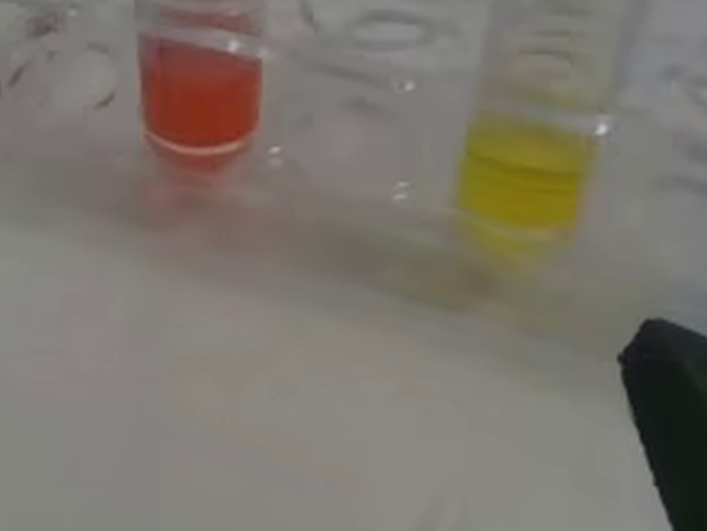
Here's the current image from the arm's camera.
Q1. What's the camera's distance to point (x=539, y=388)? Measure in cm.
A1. About 24.7 cm from the camera.

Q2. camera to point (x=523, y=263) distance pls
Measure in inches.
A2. Roughly 10.4 in.

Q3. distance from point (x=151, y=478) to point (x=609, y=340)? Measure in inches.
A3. It's about 4.3 in.

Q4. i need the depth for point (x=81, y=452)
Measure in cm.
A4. That's 22.7 cm.

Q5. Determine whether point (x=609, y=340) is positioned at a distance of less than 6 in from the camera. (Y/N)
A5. N

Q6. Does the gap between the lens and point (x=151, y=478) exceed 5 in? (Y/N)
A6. Y

